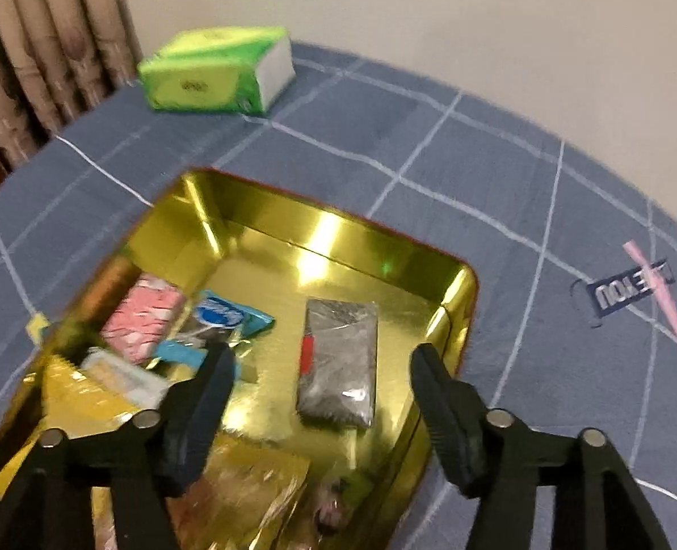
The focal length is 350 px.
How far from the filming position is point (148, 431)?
0.218 feet

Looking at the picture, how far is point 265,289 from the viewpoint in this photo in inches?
8.05

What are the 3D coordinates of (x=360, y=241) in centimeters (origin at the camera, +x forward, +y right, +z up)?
(18.8, 1.2, 1.8)

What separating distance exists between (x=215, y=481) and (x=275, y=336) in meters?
0.089

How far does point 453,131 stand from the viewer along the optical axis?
0.296 m

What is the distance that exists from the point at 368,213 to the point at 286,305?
0.088 m

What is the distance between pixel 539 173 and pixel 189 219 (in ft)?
0.962

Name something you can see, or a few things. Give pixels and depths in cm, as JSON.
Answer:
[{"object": "grey packet", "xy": [339, 361], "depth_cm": 15.7}, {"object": "pink packet", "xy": [143, 316], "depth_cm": 16.5}]

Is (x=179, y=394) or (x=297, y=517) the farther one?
(x=297, y=517)

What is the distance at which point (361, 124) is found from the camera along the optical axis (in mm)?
295

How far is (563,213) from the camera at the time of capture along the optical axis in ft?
0.819

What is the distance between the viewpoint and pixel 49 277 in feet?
0.658

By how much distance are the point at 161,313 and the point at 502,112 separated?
37.2 cm

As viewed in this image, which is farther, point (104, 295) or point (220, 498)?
point (104, 295)

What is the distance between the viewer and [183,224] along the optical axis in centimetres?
20.3

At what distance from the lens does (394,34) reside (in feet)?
1.088

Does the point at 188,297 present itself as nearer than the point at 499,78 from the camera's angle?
Yes

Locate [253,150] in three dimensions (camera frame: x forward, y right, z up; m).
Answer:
(0.272, -0.070, 0.103)
